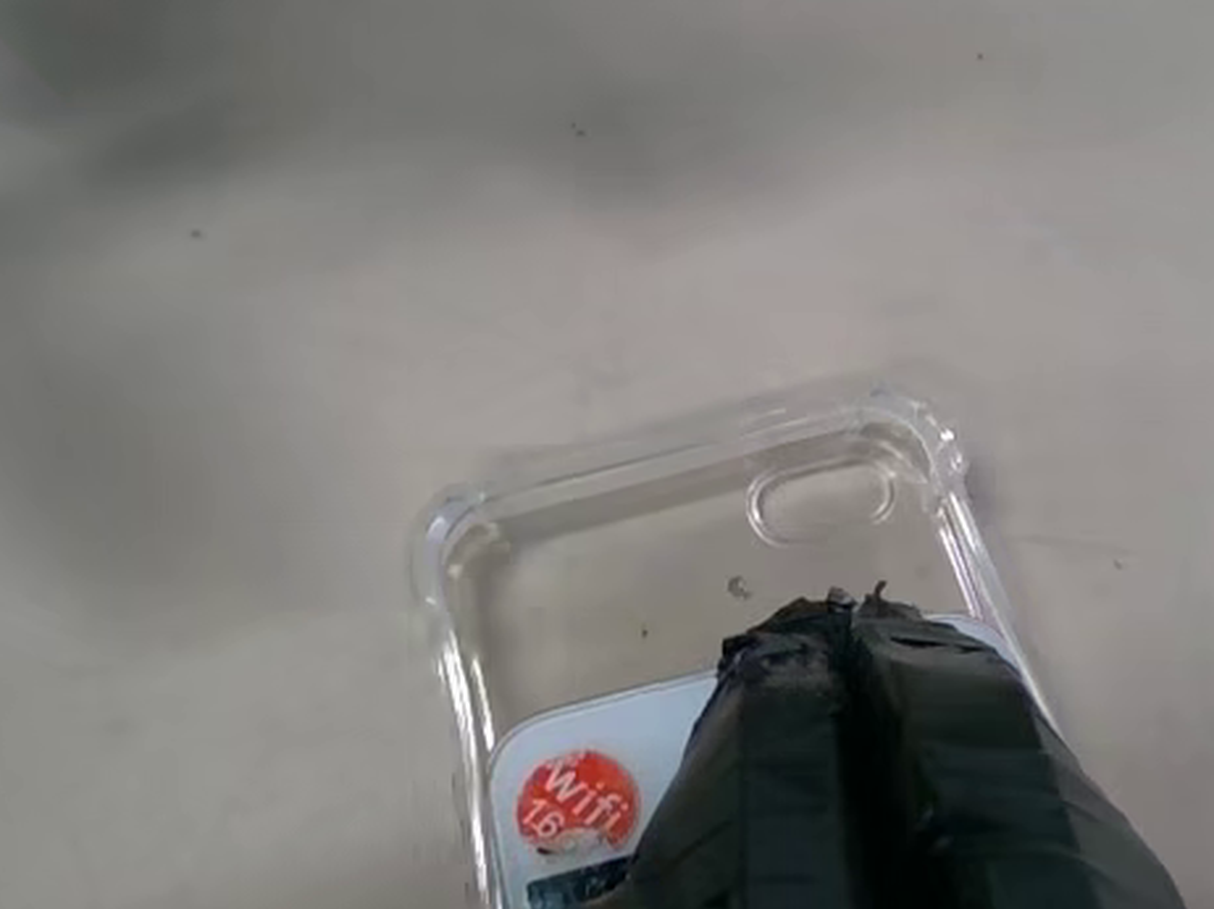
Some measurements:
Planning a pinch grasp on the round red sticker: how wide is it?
Roughly 1.1 cm.
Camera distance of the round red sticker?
Roughly 9.2 cm.
